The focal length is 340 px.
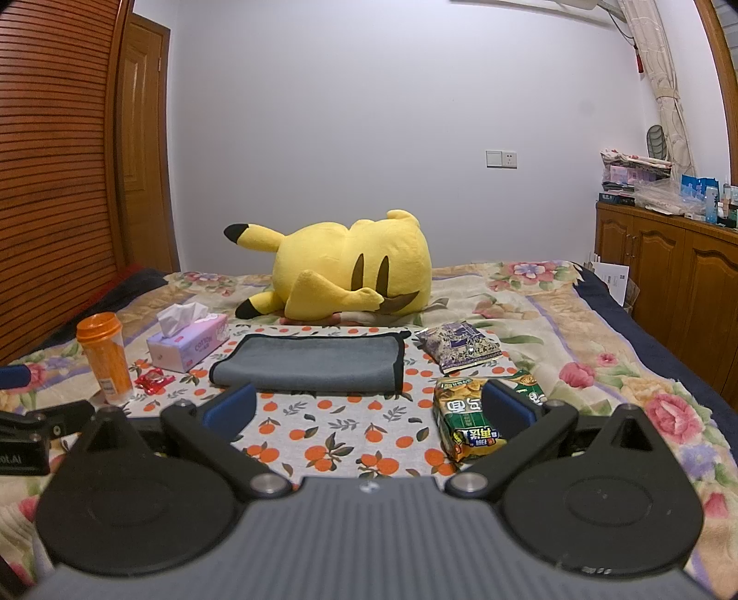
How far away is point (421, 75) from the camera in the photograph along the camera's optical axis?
1550 mm

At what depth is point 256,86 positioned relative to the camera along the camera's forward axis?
1.647 meters

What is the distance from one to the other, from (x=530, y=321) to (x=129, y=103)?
225.1cm

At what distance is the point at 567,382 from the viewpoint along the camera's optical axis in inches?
19.63

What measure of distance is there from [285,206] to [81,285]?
4.196 feet

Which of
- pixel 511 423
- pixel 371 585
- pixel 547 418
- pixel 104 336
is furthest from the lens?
pixel 104 336

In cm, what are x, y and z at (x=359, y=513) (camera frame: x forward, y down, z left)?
(4.9, 3.5, 0.2)

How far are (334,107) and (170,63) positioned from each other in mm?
1304

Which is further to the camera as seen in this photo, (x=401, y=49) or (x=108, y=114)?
(x=401, y=49)

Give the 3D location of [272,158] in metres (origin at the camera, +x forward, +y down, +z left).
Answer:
(1.788, -0.838, 0.566)

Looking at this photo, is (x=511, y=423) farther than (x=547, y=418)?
Yes

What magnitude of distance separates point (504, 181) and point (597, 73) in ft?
3.330

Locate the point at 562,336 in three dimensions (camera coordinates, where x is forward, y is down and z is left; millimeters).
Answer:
(653, 71, -415)

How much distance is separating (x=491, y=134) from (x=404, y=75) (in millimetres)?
573

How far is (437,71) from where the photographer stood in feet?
5.026

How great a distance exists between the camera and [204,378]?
528 millimetres

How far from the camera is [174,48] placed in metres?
1.566

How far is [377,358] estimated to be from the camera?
569mm

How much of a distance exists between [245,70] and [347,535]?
2.266m

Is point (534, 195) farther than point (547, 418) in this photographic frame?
Yes

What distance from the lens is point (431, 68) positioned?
153.0 centimetres

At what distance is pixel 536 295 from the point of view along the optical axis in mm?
902

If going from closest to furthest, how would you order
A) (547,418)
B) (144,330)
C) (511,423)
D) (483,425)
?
(547,418) → (511,423) → (483,425) → (144,330)
